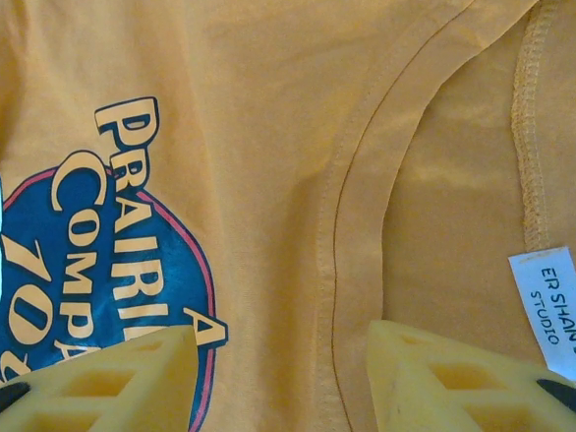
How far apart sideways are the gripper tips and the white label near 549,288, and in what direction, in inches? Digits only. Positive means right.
+3.4
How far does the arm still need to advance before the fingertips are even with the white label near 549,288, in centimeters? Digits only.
2.9
